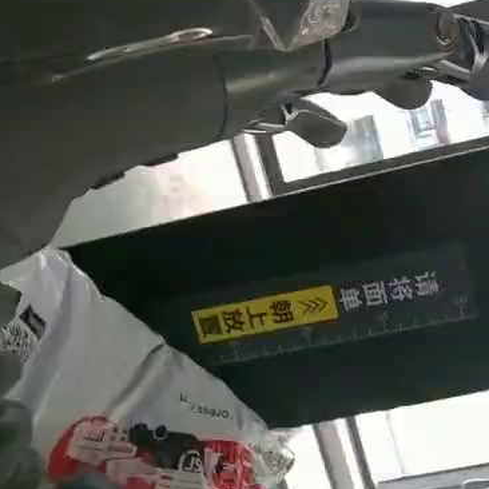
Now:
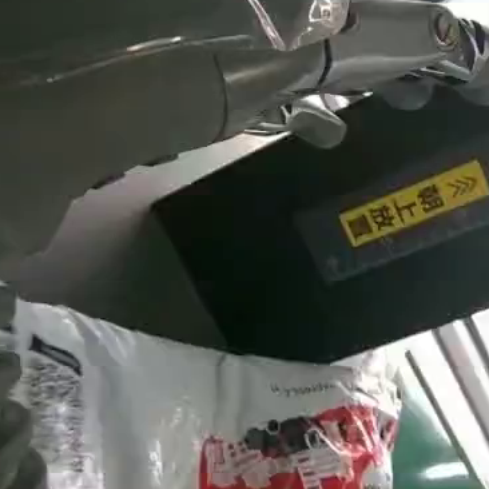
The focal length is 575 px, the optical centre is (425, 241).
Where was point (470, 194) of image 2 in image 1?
[319, 314]
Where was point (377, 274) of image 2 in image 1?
[220, 373]
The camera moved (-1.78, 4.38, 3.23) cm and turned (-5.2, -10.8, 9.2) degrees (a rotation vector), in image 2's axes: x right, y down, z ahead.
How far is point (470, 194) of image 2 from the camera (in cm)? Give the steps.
Match in image 1: (319, 314)
Lens distortion: small
Corrected for the turn = (319, 314) rotated by (5.2, 10.8, -9.2) degrees = (437, 268)
Parallax in y = 268 - 194 = 74 px
Pixels from centre = 268 - 241 = 27 px
Depth = (focal length · move down - pixels from centre · move ahead) / parallax = (575 · 4.38 - 27 · 3.23) / 74 = (2518.5 - 87.21) / 74 = 2431.29 / 74 = 32.9 cm
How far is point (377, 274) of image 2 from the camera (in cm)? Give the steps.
Match in image 1: (220, 373)
Lens distortion: small
Corrected for the turn = (220, 373) rotated by (5.2, 10.8, -9.2) degrees = (356, 335)
Parallax in y = 335 - 274 = 61 px
Pixels from centre = 335 - 241 = 94 px
Depth = (focal length · move down - pixels from centre · move ahead) / parallax = (575 · 4.38 - 94 · 3.23) / 61 = (2518.5 - 303.62) / 61 = 2214.88 / 61 = 36.3 cm
